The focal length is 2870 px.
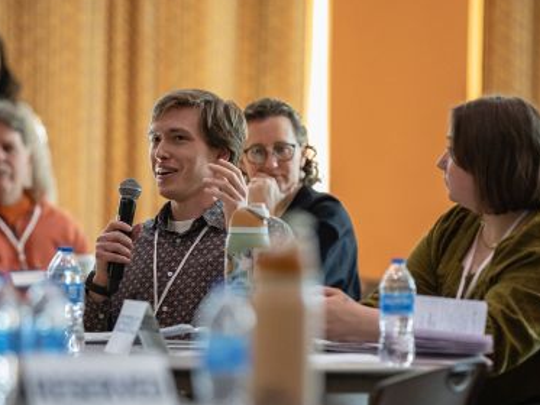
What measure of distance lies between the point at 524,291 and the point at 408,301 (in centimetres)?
72

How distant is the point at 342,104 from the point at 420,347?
6.31 metres

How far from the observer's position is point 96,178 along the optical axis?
13.7 m

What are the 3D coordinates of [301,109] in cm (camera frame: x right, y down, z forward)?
(15, -44, 1341)

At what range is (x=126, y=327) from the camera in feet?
19.7

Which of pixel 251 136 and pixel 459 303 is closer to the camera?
pixel 459 303

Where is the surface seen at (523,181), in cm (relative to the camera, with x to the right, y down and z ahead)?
(66, -5, 749)

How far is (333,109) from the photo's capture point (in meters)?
12.9

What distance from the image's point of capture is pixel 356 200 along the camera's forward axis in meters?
12.9

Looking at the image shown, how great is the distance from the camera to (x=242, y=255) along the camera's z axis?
694 centimetres

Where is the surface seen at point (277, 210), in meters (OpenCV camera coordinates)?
(0.02, 0.03, 9.76)

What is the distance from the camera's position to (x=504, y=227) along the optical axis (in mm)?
7710

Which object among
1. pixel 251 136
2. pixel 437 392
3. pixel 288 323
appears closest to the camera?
pixel 288 323

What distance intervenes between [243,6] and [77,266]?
5985 millimetres

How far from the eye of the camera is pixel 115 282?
7.94 m

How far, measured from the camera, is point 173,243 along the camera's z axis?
26.6 ft

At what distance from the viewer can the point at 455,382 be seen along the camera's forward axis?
19.1 ft

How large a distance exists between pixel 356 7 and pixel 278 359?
963 cm

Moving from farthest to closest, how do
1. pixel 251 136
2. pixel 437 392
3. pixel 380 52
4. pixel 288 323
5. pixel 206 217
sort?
pixel 380 52 → pixel 251 136 → pixel 206 217 → pixel 437 392 → pixel 288 323

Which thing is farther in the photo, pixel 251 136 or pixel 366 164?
pixel 366 164

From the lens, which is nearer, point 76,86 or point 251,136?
point 251,136

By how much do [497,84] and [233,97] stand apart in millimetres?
1370

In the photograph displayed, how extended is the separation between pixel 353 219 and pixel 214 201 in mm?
4721
